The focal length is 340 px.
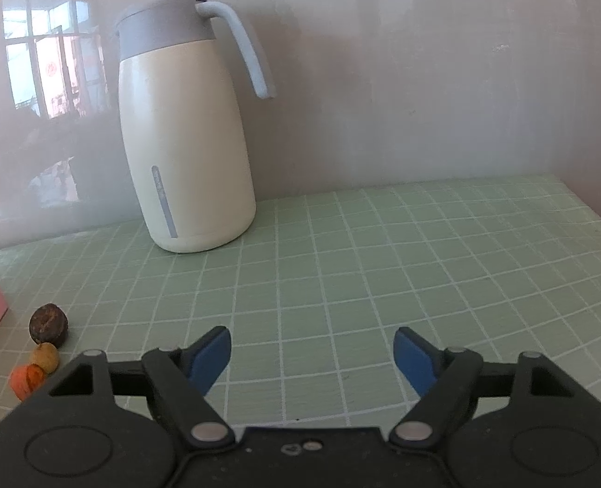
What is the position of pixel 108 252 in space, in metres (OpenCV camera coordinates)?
(-0.237, 0.009, 0.382)

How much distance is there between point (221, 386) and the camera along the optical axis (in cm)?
21.3

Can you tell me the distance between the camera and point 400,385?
0.652 ft

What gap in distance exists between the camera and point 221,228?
0.35 metres

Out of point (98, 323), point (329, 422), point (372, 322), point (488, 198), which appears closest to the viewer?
point (329, 422)

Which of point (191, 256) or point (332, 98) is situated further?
point (332, 98)

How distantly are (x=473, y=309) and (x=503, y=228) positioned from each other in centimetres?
14.2

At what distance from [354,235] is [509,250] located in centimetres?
16.1

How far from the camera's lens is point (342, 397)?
0.20 metres

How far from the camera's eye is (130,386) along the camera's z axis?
8.0 cm

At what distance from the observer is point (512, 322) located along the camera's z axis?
0.22 metres

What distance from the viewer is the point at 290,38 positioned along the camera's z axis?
36.5 centimetres

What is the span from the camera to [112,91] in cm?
38.1

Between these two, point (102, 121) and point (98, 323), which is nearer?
point (98, 323)

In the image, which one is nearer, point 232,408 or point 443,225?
point 232,408

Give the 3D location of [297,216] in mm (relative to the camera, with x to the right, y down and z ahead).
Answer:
(-4, -31, 397)

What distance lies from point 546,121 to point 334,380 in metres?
0.50

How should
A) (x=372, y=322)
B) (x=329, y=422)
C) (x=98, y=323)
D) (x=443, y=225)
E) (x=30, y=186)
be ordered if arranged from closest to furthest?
(x=329, y=422) → (x=372, y=322) → (x=98, y=323) → (x=443, y=225) → (x=30, y=186)

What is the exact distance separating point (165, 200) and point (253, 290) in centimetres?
12.5

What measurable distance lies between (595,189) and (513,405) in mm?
665

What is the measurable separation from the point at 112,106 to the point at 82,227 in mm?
204

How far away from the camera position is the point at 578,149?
1.421 ft

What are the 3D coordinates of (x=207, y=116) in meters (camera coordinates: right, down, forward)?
(-0.087, -0.118, 0.300)
